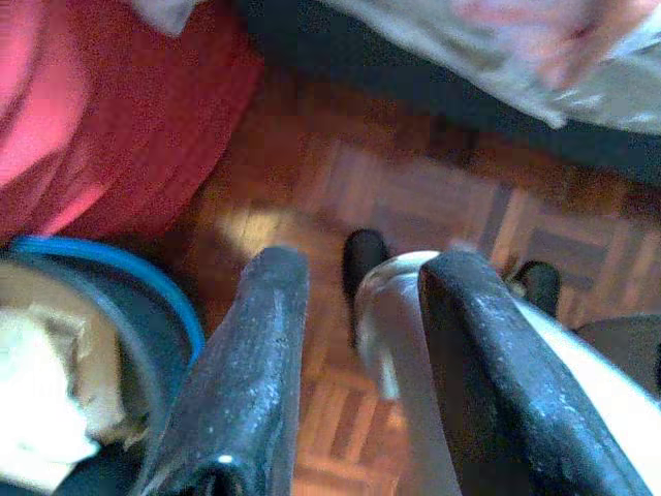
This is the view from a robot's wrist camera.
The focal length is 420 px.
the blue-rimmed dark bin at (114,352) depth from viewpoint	19.0 in
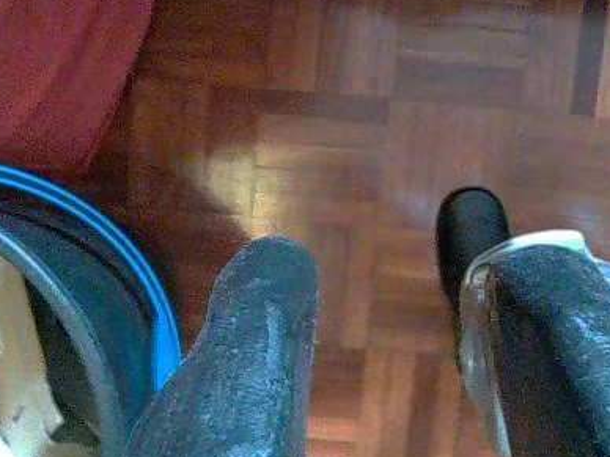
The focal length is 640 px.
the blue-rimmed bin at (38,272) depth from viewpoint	16.7 in
